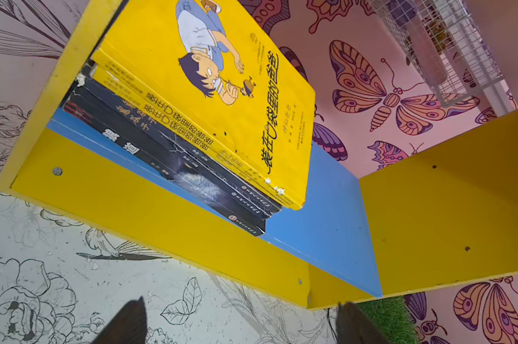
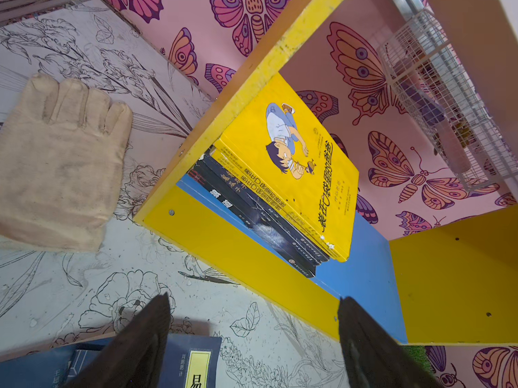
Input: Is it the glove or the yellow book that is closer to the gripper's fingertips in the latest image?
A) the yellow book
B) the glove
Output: A
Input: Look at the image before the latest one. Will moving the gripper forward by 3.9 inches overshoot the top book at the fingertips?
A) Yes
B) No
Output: B
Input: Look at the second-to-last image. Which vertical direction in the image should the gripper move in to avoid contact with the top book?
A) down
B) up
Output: A
